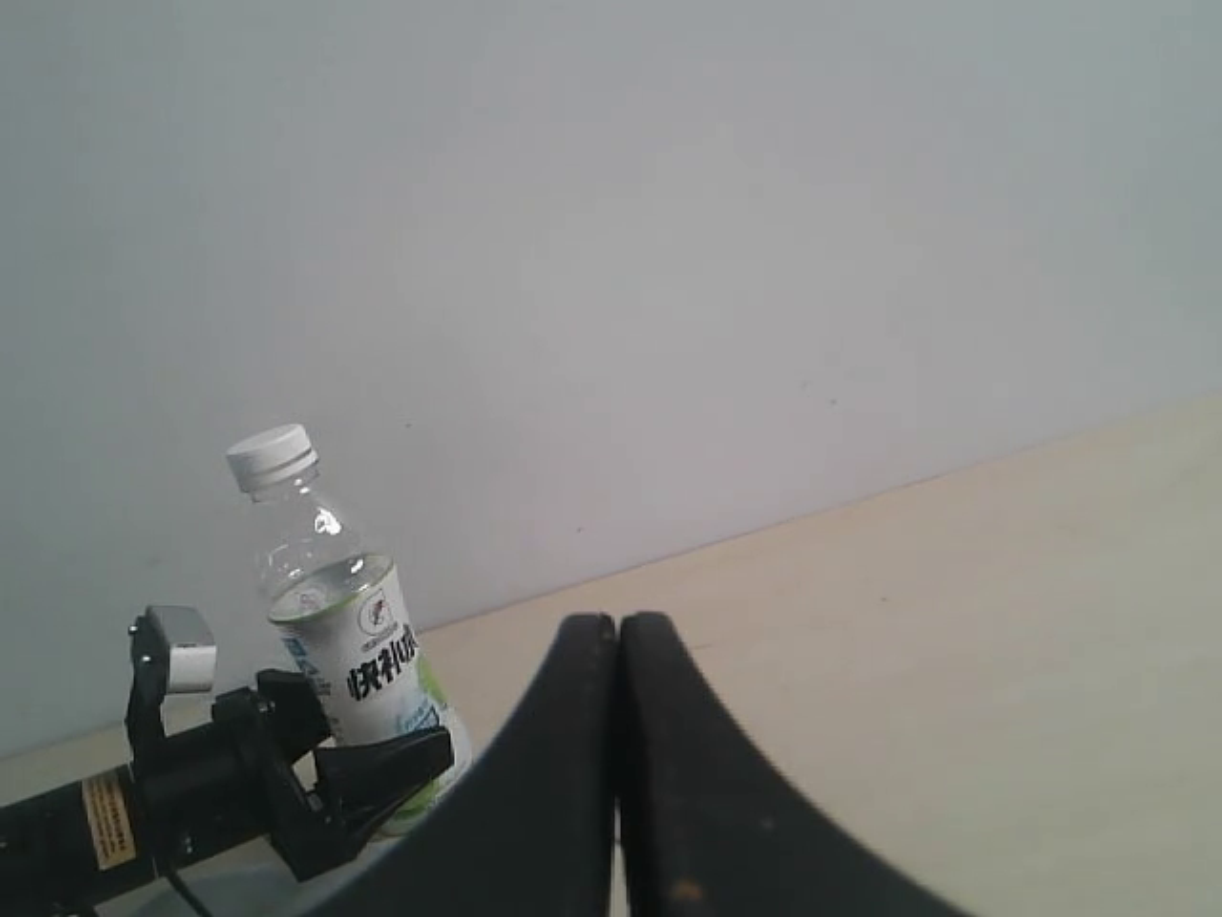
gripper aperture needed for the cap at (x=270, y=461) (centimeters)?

3.6 cm

